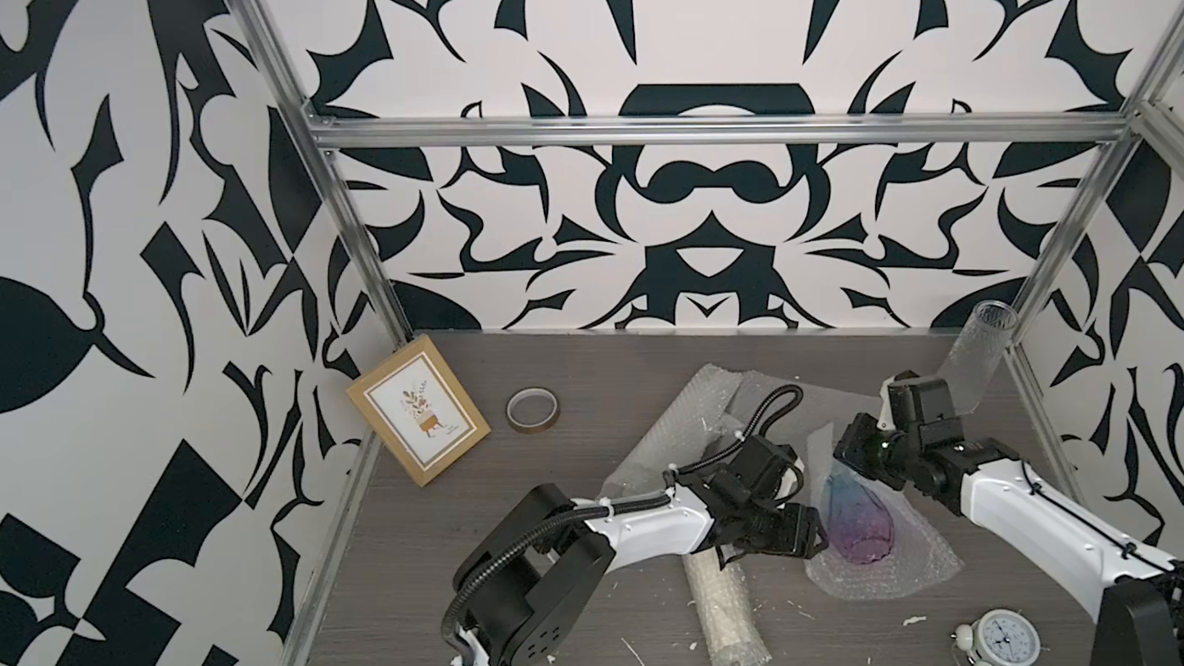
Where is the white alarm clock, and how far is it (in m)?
(1001, 645), 0.826 m
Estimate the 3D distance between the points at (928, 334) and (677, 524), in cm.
83.0
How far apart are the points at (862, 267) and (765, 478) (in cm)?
58.3
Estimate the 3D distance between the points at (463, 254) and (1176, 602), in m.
1.074
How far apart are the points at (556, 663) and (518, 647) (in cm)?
38.8
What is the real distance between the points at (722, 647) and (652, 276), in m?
0.654
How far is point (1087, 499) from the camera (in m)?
1.064
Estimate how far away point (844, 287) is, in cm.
120.3
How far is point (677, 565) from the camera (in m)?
0.917
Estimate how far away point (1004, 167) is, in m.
1.010
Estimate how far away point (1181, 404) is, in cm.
86.0
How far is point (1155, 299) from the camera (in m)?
0.906
